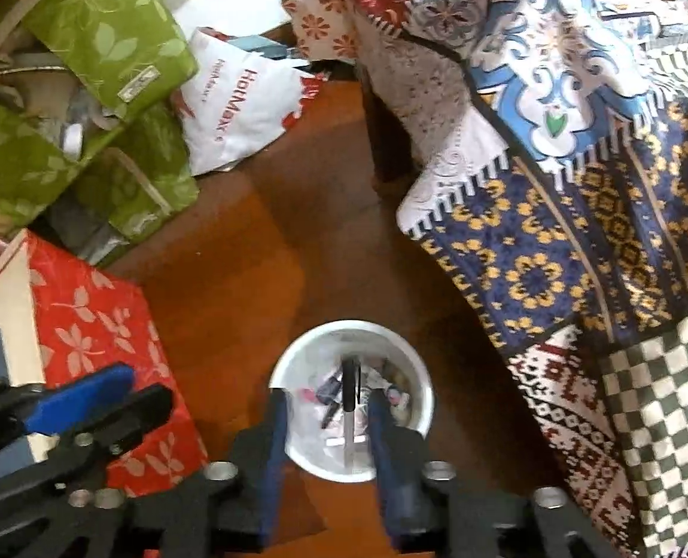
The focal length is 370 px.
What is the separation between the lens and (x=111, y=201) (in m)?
0.604

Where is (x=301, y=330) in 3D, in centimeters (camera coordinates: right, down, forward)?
(-7.3, 8.9, 62.7)

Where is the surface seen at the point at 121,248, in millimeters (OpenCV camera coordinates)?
(-506, -79, 736)

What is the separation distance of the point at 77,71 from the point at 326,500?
730 millimetres

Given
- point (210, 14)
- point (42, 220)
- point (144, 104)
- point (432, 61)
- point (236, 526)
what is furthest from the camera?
point (210, 14)

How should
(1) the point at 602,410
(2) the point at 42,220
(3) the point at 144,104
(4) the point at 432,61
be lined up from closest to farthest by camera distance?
1. (1) the point at 602,410
2. (4) the point at 432,61
3. (3) the point at 144,104
4. (2) the point at 42,220

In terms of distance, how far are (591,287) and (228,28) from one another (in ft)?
3.236

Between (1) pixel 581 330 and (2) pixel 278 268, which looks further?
(2) pixel 278 268

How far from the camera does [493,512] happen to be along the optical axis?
0.063 metres

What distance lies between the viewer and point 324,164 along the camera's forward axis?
2.407 ft

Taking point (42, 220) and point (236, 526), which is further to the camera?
point (42, 220)

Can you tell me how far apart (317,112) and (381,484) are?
833 millimetres

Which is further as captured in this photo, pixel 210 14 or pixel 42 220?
pixel 210 14

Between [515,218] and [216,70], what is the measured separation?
0.634 meters

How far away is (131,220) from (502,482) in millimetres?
854

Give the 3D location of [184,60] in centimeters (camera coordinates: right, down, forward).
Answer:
(-20.9, -30.5, 40.5)

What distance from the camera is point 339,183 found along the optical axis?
2.337 ft

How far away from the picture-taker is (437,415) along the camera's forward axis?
1.785 ft

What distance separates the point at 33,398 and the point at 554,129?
12.05 inches

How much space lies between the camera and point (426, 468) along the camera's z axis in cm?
7.8

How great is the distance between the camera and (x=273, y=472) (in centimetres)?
8.1

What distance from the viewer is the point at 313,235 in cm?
68.4

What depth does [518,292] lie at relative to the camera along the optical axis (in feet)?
0.807
